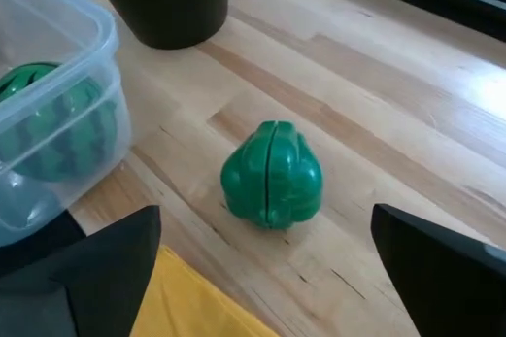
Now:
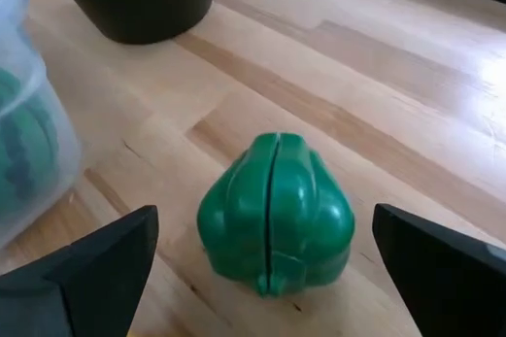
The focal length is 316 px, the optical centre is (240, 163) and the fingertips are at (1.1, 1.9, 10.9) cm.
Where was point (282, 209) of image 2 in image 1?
[276, 169]
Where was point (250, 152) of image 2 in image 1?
[256, 134]
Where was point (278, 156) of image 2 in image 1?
[275, 136]
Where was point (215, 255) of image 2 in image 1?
[232, 199]
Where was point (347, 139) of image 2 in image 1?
[327, 127]
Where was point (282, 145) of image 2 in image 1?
[278, 129]
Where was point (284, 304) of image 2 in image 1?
[277, 240]
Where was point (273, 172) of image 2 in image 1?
[271, 146]
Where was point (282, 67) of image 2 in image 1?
[281, 71]
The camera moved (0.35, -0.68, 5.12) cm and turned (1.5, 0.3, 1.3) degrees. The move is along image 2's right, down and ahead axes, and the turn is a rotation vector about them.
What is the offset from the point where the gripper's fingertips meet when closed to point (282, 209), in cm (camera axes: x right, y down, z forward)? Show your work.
In image 1: (276, 169)
Lens distortion: small
Without the rotation = (276, 169) rotated by (-1.5, -0.3, -1.3) degrees = (275, 176)
Disparity in y = 176 − 209 = -33 px
Pixels from centre = 176 − 163 = 13 px
Depth = (focal length × move down − pixels from centre × move ahead) / disparity = (316 × (-0.68) − 13 × 5.12) / (-33) = (-214.88 − 66.56) / (-33) = -281.44 / (-33) = 8.5 cm
Right of the camera = (x − centre x) × depth / focal length = (282 − 240) × 8.5 / 316 = 1.1 cm
Down from the camera = (y − centre y) × depth / focal length = (209 − 163) × 8.5 / 316 = 1.2 cm
Offset = (right, down, depth) − fingertips = (1.1, 1.2, 8.5) − (1.1, 1.9, 10.9) = (0.0, -0.7, -2.4) cm
Between the fingers? maybe
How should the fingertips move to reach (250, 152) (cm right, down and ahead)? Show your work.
In image 1: (256, 134)
Lens distortion: small
Without the rotation = (256, 134) rotated by (-1.5, -0.3, -1.3) degrees = (254, 142)
Disparity in y = 142 − 152 = -10 px
Pixels from centre = 142 − 163 = -21 px
Depth = (focal length × move down − pixels from centre × move ahead) / disparity = (316 × (-0.68) − (-21) × 5.12) / (-10) = (-214.88 − (-107.52)) / (-10) = -107.36 / (-10) = 10.7 cm
Right of the camera = (x − centre x) × depth / focal length = (250 − 240) × 10.7 / 316 = 0.3 cm
Down from the camera = (y − centre y) × depth / focal length = (152 − 163) × 10.7 / 316 = -0.4 cm
Offset = (right, down, depth) − fingertips = (0.3, -0.4, 10.7) − (1.1, 1.9, 10.9) = (-0.8, -2.3, -0.2) cm
Between the fingers? no
